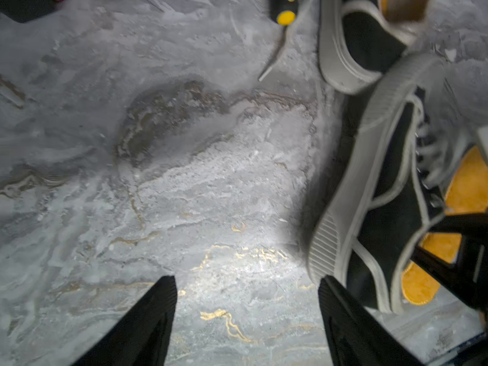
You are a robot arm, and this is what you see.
Suppose someone nudged the shoe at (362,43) farther from the gripper. In the camera's view, would it shift right or left?
right
Imagine a barrier running down the left edge of the frame. Which would be nearer to it sideways, the shoe or the orange insole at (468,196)?
the shoe
Looking from the bottom of the picture upward, is the shoe seen earlier than the orange insole?
no
With y pointing up, when moving the mouse from the orange insole to the shoe, is the vertical offset negative or positive?
positive
Would taping a card over the right half of the image leave the orange insole mostly uncovered?
no
